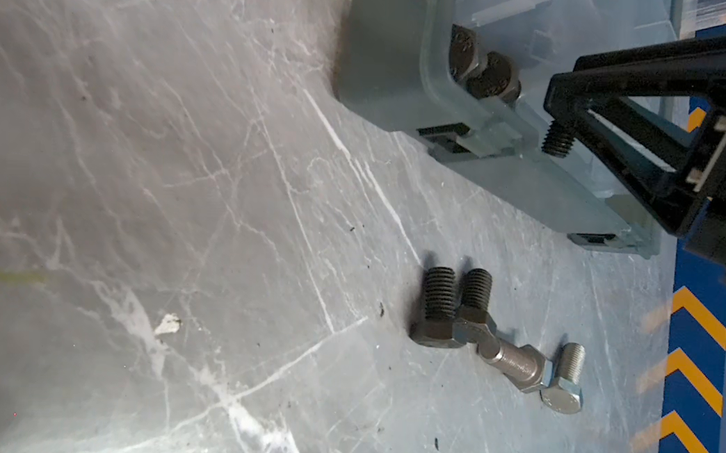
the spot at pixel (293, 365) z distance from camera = 0.17 meters
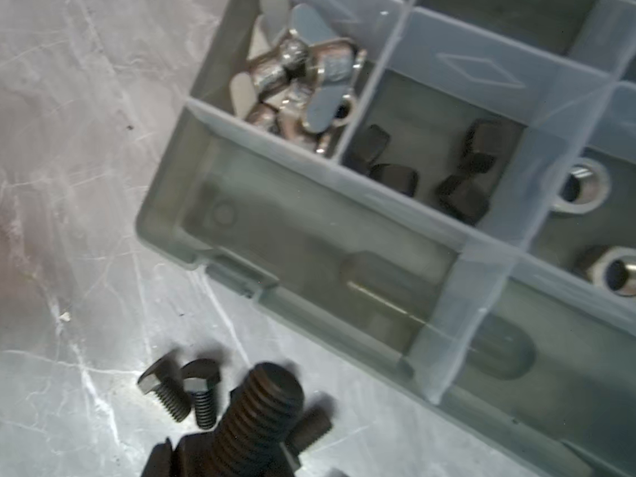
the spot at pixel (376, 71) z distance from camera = 0.16 meters
